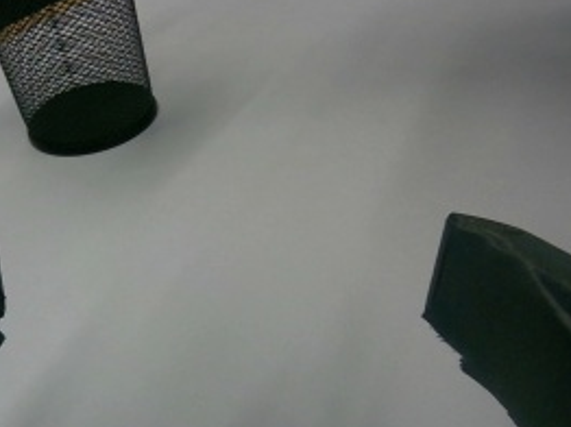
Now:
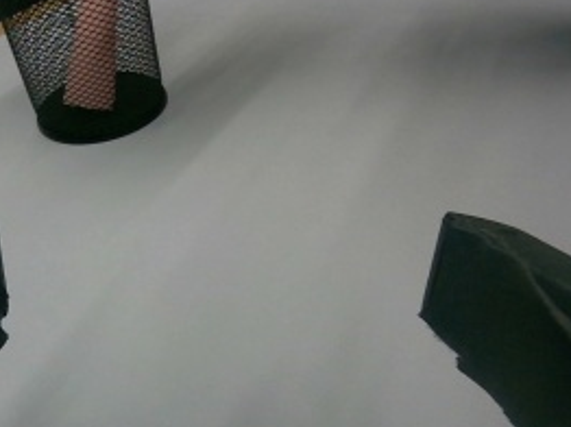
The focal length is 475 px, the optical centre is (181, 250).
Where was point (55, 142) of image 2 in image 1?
[46, 154]
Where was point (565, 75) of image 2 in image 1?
[554, 76]
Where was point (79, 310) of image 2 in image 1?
[69, 320]
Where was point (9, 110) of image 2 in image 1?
[2, 120]
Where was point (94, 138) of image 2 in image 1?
[86, 147]
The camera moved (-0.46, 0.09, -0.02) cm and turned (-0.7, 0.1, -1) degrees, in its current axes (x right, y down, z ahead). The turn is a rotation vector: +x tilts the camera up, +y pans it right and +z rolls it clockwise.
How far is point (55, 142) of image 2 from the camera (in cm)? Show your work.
Same point in image 1: (46, 154)
Lens distortion: small
With the camera's turn undone = (46, 154) rotated by (0.7, -0.1, 1) degrees = (47, 146)
Disparity in x = 47 - 55 = -8 px, too small to triangulate
Depth ≈ 28.2 cm
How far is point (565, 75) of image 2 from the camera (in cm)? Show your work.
Same point in image 1: (554, 76)
Lens distortion: small
With the camera's turn undone = (554, 76) rotated by (0.7, -0.1, 1) degrees = (557, 76)
Disparity in x = 557 - 565 = -8 px, too small to triangulate
Depth ≈ 26.1 cm
